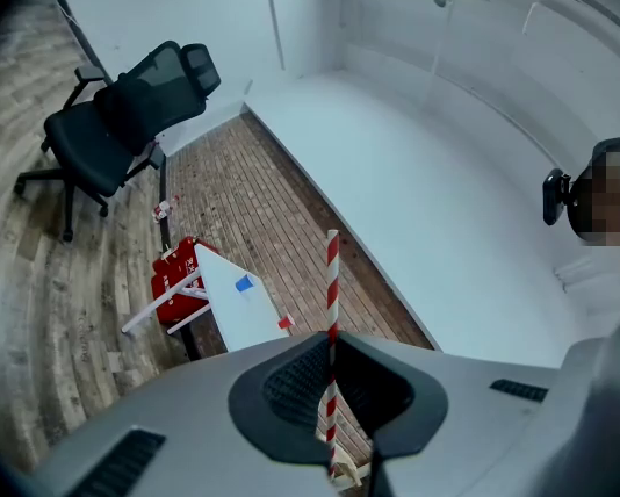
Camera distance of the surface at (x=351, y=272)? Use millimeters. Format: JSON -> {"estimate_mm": 1189}
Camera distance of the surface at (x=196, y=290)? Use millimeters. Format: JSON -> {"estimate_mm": 886}
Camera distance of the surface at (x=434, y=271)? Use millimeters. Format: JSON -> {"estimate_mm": 953}
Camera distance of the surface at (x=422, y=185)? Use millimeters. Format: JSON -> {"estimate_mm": 1196}
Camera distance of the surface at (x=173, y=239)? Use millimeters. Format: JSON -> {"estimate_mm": 1552}
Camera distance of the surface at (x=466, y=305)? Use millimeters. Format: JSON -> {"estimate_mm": 834}
